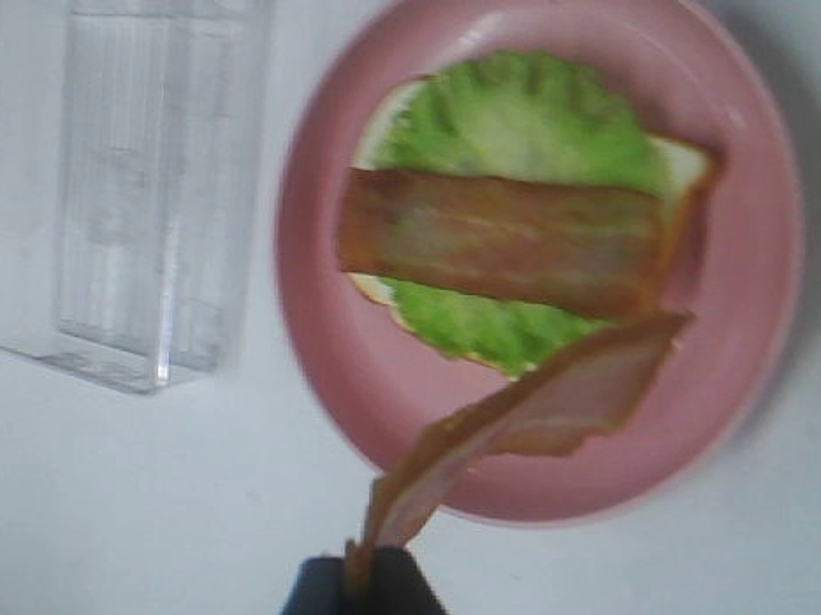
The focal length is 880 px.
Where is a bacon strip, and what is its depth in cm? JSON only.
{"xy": [577, 250], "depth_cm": 31.1}
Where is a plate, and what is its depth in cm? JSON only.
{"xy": [663, 53], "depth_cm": 31.1}
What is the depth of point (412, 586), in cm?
10.5
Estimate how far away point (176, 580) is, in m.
0.471
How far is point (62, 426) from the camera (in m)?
0.509
